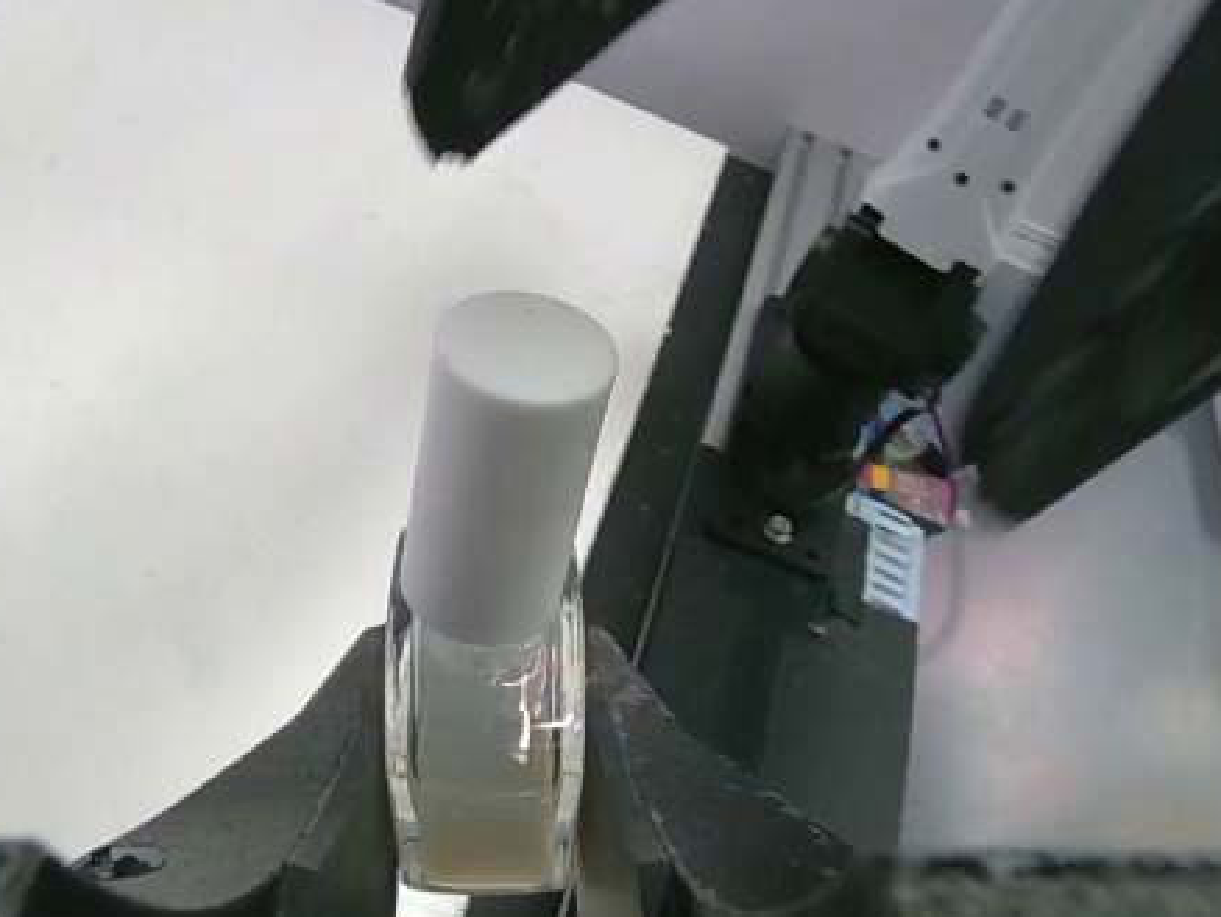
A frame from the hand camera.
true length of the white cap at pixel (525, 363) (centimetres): 3
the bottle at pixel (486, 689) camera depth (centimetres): 11
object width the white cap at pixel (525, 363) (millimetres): 16
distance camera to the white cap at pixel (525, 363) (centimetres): 9
